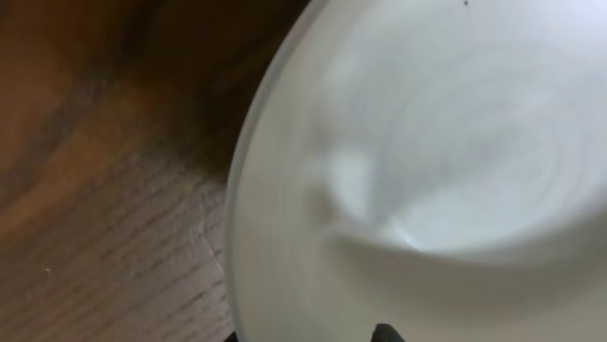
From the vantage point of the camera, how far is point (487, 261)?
4.63 inches

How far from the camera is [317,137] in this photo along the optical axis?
99 mm

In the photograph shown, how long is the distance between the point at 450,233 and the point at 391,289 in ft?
0.07

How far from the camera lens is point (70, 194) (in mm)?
114

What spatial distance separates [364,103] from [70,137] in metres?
0.07

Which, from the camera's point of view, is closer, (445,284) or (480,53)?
(480,53)

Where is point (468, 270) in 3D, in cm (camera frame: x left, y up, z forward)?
(-4.4, -2.6, 11.8)

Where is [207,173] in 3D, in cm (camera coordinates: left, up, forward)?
(2.4, -0.1, 11.2)

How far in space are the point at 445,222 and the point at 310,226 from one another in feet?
0.12

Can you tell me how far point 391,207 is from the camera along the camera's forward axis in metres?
0.11

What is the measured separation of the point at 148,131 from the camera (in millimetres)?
108

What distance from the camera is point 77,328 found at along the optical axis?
12.9 centimetres

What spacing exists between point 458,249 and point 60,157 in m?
0.10

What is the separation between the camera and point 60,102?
0.347 feet

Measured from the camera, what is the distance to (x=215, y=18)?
0.10 m

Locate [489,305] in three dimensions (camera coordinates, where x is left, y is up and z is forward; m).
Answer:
(-0.051, -0.036, 0.120)

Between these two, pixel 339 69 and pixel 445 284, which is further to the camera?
pixel 445 284

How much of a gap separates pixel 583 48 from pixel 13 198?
0.456 ft

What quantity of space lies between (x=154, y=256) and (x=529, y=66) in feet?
0.34

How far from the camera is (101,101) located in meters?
0.11
